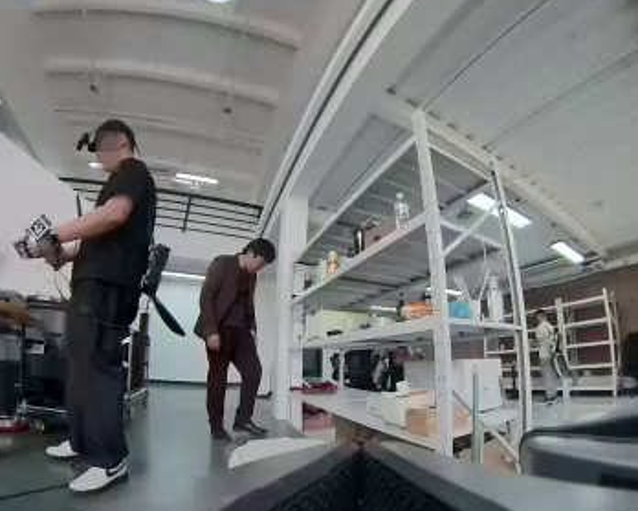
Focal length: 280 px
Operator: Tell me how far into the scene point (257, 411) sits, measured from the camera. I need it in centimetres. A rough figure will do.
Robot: Around 259 centimetres.
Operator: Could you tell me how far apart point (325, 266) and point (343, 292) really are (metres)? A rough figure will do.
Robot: Around 0.30 metres.
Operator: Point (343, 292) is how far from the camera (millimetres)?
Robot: Around 2114 millimetres.
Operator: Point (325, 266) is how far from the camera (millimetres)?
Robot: Around 1954 millimetres.
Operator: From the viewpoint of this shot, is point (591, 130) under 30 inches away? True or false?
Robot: False.
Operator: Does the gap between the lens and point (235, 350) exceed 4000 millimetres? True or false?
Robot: False.
